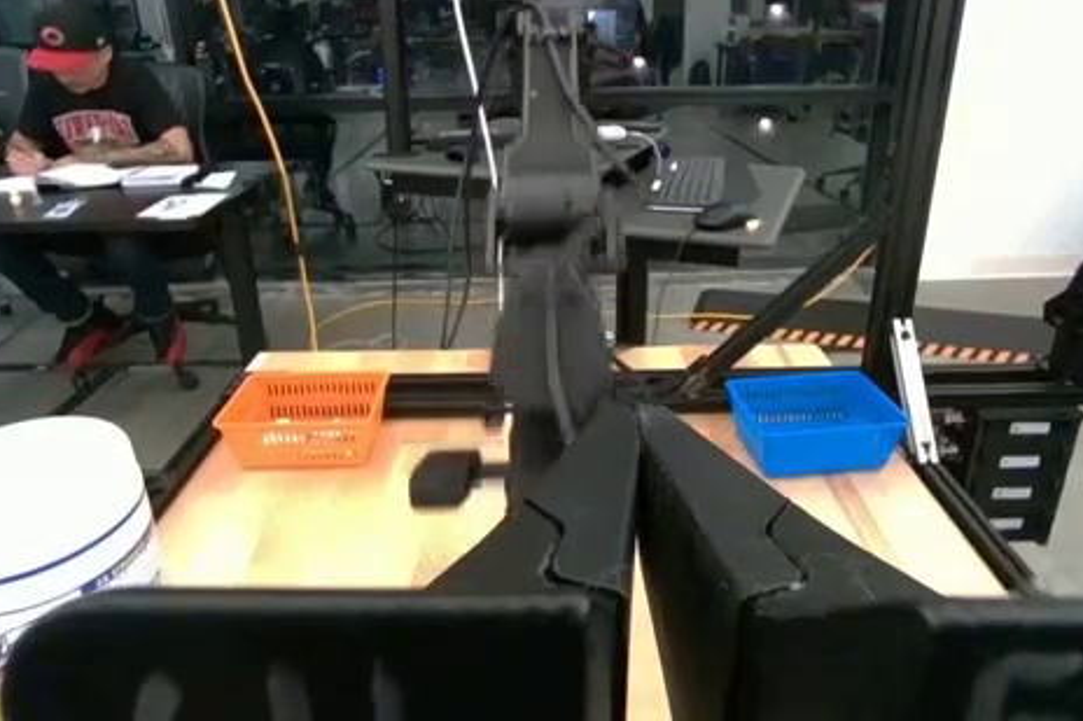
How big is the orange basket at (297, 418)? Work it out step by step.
Real span: about 15.8 cm
Opposite edges: (215, 422), (379, 418)
Apparent span = sqrt((379 - 215)^2 + (422 - 418)^2) = 164 px
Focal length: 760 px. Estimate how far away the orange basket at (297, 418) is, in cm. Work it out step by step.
Depth = focal length * real span / apparent span = 760 * 15.8 / 164 = 73.2 cm
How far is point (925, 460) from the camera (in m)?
0.735
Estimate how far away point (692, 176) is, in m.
1.586
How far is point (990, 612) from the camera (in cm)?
3.4
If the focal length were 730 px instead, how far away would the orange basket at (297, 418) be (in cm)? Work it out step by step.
Depth = focal length * real span / apparent span = 730 * 15.8 / 164 = 70.3 cm
